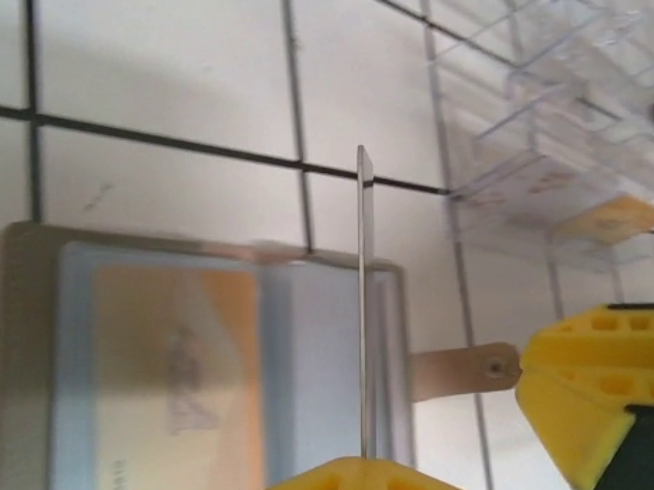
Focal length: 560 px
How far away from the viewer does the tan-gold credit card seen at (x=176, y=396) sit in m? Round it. Around 0.17m.
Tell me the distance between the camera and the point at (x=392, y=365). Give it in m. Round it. Around 0.23m.
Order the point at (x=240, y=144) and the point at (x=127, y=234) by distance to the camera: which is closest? The point at (x=127, y=234).
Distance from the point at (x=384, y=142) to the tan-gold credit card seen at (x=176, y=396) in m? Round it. Around 0.16m.
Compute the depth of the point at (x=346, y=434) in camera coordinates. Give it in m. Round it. Around 0.21m.
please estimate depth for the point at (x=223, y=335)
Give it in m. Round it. Around 0.18m.
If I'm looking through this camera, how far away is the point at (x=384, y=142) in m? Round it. Around 0.27m.
